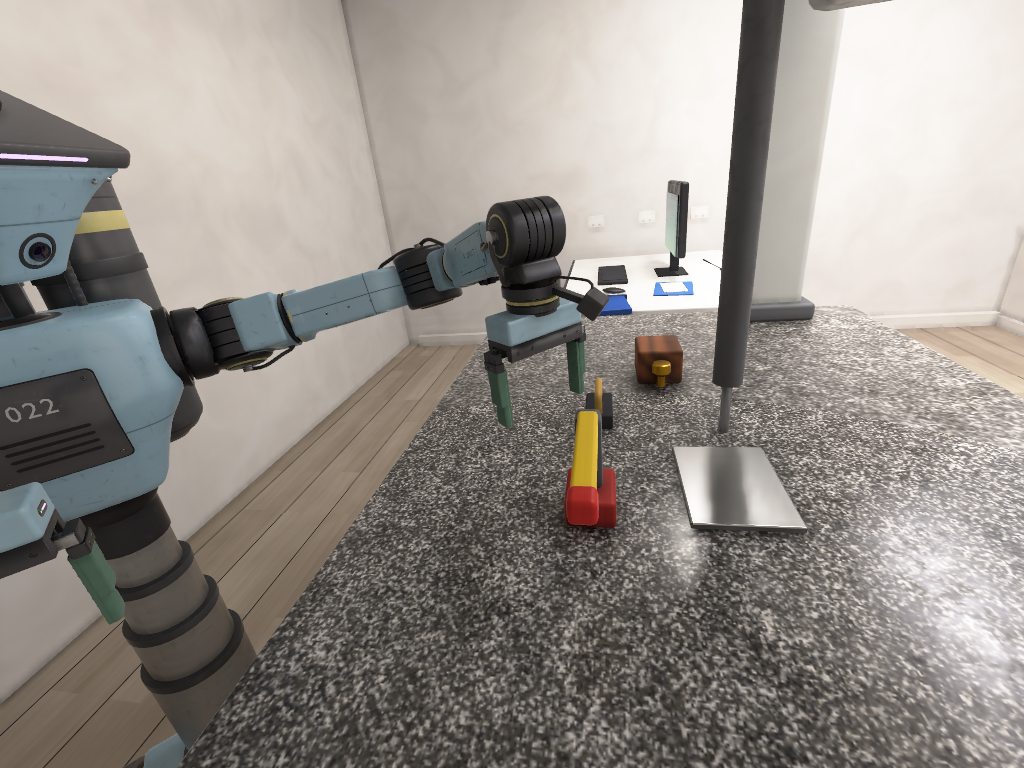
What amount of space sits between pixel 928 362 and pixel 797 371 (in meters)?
0.309

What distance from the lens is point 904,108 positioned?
3.146m

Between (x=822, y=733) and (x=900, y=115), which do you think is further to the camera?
(x=900, y=115)

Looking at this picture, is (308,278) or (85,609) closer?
(85,609)

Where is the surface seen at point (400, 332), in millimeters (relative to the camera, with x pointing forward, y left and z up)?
(4377, 1060, 489)

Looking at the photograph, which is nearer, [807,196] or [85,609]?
[807,196]

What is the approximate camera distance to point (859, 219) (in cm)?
345.7

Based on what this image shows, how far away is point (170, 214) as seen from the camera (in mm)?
2081

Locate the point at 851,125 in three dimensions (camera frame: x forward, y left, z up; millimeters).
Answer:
(3235, -2385, 1816)

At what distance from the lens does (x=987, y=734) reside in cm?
42.6

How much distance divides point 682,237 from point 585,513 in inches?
94.85

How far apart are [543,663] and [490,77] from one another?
3993mm

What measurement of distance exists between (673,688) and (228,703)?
498mm

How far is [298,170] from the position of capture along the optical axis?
9.704ft

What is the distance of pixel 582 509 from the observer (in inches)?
19.79

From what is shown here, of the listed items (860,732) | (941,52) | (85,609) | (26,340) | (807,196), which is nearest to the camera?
(860,732)

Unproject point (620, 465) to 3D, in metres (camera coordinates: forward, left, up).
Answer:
(0.871, -0.205, -0.154)

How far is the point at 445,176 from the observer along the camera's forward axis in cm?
385.8

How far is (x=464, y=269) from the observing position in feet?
2.061

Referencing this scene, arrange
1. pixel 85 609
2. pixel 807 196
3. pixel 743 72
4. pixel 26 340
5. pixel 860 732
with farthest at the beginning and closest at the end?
pixel 85 609 → pixel 807 196 → pixel 743 72 → pixel 26 340 → pixel 860 732

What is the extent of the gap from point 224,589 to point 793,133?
2.532 metres

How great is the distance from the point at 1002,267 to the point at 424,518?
4.745m

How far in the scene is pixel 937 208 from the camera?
3.343 meters
